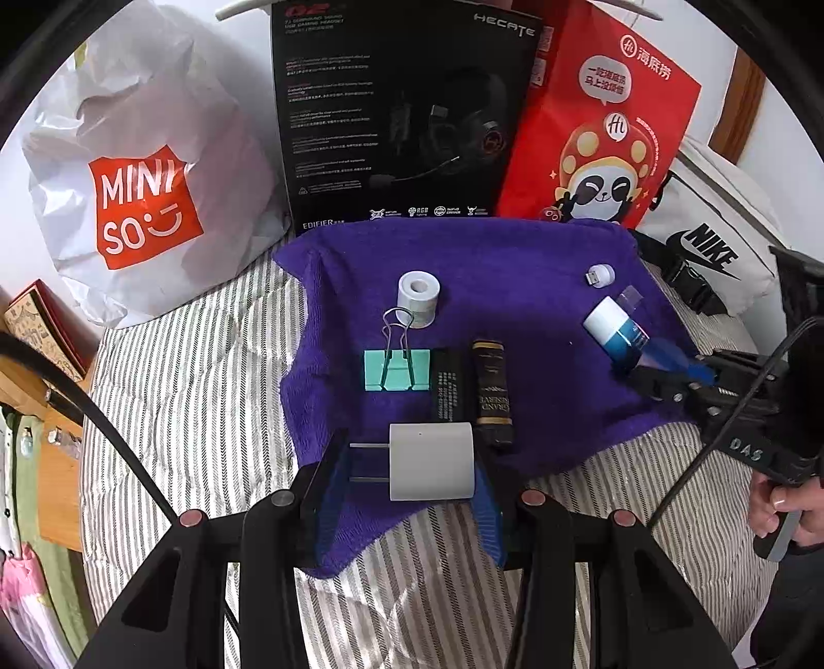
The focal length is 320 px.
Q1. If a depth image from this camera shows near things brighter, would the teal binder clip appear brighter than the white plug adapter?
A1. no

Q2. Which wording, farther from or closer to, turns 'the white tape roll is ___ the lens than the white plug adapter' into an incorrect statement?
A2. closer to

